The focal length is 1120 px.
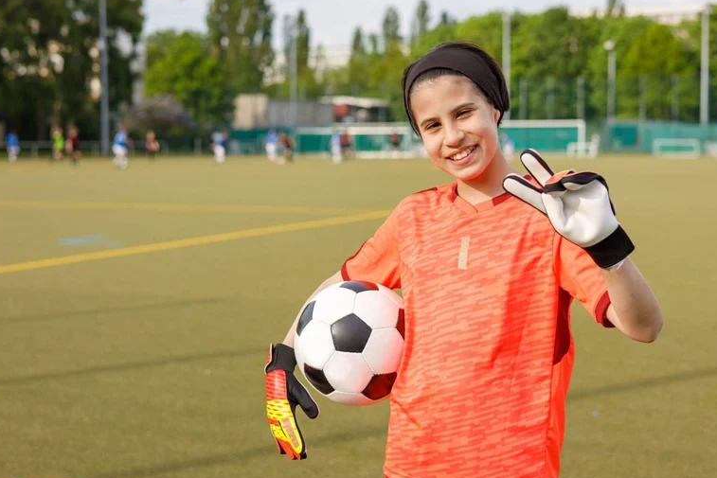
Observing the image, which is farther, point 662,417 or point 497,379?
point 662,417

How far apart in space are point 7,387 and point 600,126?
63.2 metres

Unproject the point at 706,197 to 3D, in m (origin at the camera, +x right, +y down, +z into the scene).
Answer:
(7.25, -0.87, 23.18)

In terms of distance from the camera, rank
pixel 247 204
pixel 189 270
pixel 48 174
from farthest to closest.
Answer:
pixel 48 174, pixel 247 204, pixel 189 270

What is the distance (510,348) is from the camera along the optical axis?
241 centimetres

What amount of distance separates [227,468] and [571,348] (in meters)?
2.69

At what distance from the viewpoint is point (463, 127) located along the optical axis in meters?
2.48

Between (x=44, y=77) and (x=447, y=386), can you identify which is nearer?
(x=447, y=386)

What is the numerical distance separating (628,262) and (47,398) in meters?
4.60

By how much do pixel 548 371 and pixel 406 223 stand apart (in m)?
0.50

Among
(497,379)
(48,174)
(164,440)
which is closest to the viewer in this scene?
(497,379)

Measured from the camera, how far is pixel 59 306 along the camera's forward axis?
9.15 meters

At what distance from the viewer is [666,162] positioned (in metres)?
49.4

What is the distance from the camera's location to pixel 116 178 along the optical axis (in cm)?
3406

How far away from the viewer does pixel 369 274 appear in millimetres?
2851

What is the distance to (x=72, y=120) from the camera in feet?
213

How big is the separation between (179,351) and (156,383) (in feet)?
2.78

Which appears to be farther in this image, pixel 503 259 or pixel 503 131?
pixel 503 131

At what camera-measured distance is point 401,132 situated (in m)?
66.3

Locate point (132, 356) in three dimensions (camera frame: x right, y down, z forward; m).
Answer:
(-1.44, 0.75, 7.14)

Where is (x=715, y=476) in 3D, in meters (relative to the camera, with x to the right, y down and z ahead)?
(1.50, 1.00, 4.67)

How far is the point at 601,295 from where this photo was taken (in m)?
2.26

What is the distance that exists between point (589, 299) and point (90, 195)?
23.5 m
